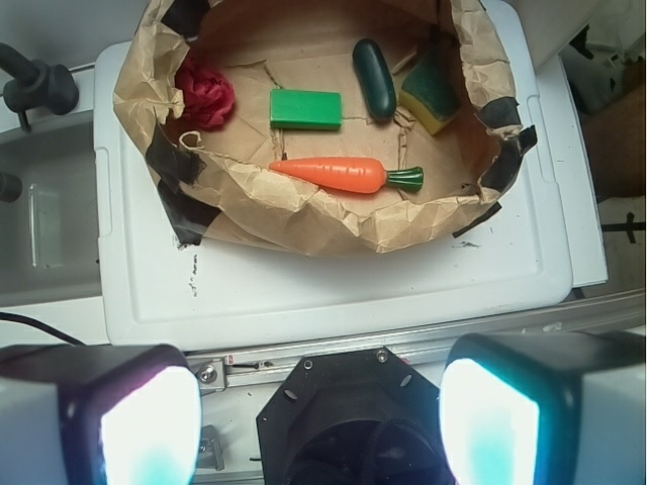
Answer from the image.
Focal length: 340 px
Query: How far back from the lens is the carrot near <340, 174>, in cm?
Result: approximately 27.5 cm
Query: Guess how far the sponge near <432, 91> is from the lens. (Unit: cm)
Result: approximately 26.8 cm
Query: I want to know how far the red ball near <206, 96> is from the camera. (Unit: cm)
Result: approximately 27.1 cm
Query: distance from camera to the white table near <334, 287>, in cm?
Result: approximately 28.0 cm
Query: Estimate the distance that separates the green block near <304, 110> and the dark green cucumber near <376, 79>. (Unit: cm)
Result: approximately 6.8 cm
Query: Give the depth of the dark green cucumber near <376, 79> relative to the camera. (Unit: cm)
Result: approximately 28.2 cm
